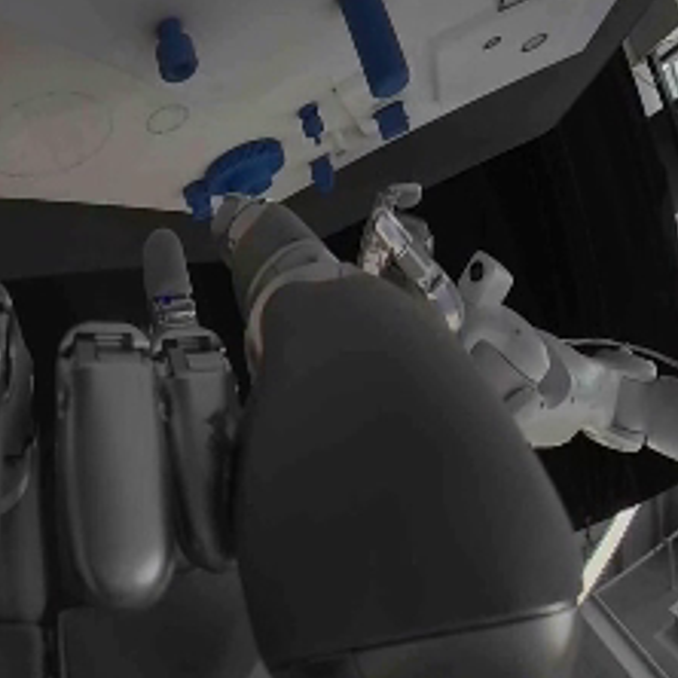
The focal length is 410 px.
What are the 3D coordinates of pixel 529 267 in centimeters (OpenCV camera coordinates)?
(71.9, -20.6, 145.8)

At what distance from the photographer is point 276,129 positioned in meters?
0.27

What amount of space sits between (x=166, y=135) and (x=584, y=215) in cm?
159.8

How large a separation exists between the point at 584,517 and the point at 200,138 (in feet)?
5.28

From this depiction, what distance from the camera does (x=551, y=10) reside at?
0.22m

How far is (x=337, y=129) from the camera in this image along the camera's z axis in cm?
30.8

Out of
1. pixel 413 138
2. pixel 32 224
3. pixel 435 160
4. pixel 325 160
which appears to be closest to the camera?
pixel 32 224

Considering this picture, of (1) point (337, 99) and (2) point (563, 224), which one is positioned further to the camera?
(2) point (563, 224)

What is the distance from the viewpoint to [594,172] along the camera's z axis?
1.36m

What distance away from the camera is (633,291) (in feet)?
4.35

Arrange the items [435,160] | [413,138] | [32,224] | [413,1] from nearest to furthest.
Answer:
1. [413,1]
2. [32,224]
3. [413,138]
4. [435,160]

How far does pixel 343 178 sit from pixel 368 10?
351 mm

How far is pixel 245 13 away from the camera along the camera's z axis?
0.12 meters

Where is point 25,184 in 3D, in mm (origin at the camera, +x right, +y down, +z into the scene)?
(-164, -66, 169)

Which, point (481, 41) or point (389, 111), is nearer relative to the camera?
point (481, 41)

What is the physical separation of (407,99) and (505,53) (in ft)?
0.26

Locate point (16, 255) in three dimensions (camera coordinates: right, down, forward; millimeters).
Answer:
(-238, -49, 240)

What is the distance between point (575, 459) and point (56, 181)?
5.214ft

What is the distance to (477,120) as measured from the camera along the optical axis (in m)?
0.46

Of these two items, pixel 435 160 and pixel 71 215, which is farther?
pixel 435 160

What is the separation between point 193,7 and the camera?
4.33 inches

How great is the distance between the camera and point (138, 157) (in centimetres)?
21.1

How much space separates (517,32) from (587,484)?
1.46 metres
